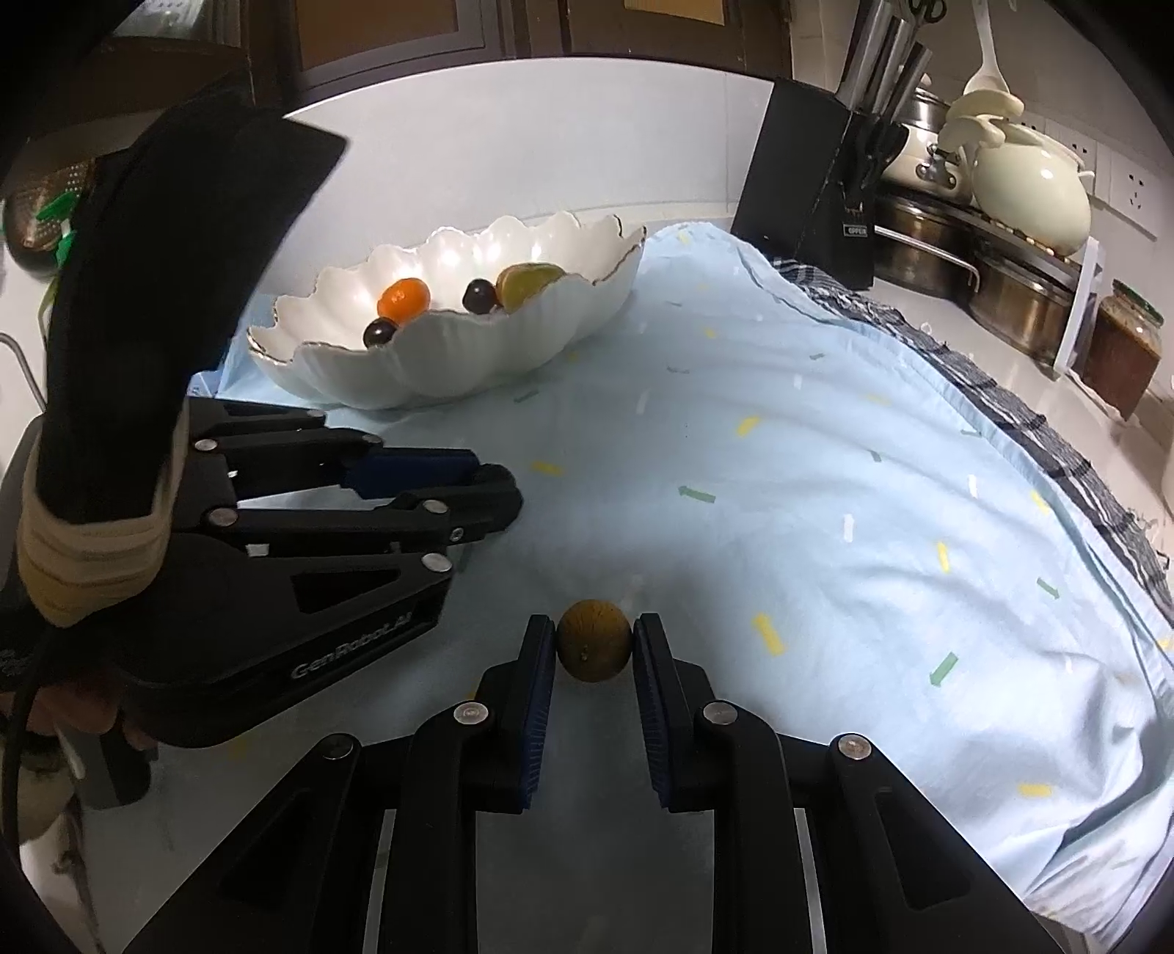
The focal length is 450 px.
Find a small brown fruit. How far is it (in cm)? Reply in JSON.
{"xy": [593, 649], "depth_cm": 11.3}
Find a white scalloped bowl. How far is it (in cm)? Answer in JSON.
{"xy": [456, 360], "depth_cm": 19.8}
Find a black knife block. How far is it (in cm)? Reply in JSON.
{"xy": [815, 183], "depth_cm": 31.0}
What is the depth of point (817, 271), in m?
0.366
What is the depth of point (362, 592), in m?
0.088
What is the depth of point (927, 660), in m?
0.117
